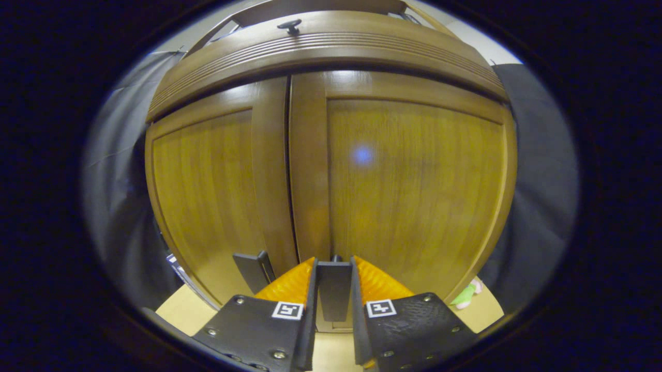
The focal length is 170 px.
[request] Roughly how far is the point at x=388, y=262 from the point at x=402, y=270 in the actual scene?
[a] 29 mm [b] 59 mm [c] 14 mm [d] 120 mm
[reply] a
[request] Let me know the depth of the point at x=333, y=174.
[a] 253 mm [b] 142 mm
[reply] b
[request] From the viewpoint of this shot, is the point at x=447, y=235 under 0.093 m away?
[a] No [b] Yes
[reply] a
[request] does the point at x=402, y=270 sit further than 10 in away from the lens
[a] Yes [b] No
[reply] b
